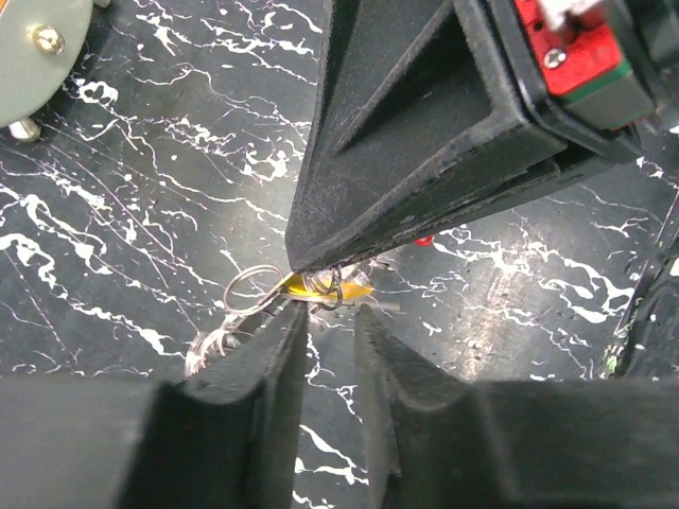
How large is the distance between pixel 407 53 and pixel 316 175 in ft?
0.14

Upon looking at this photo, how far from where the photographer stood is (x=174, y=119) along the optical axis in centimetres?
39.8

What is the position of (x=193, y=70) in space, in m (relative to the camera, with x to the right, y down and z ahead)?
(-0.135, -0.183, 0.403)

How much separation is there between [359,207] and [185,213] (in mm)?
319

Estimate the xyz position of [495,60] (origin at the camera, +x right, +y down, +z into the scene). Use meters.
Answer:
(0.023, -0.028, 0.058)

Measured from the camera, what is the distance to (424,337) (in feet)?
1.14

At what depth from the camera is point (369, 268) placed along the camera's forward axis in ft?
1.18

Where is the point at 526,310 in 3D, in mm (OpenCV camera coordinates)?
(161, 44, 341)

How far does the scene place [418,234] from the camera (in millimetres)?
111

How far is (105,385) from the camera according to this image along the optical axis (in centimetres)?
3.3

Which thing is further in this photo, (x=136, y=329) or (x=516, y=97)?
(x=136, y=329)

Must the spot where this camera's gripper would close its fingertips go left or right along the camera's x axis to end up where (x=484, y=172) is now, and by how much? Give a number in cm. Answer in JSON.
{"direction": "right", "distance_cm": 2.8}

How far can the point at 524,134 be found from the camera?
5.9cm

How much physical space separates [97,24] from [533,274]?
486 millimetres

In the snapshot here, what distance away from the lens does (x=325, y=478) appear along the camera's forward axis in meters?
0.34

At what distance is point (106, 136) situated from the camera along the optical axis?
403mm

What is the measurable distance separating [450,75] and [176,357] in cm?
35.2

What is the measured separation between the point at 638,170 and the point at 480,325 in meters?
0.19

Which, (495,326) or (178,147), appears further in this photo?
(178,147)

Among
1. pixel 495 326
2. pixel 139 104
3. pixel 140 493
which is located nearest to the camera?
pixel 140 493

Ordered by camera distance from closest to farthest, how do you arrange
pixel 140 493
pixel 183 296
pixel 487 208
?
pixel 140 493 < pixel 487 208 < pixel 183 296

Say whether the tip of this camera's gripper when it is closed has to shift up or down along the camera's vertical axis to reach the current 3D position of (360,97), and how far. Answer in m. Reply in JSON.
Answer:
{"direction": "up", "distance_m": 0.056}

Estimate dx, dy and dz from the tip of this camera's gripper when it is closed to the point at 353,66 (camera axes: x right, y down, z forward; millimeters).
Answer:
(7, -64, -51)

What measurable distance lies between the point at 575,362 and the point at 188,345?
326mm

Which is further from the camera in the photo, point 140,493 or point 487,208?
point 487,208

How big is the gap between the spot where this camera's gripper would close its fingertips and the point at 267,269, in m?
0.22

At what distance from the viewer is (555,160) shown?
0.09m
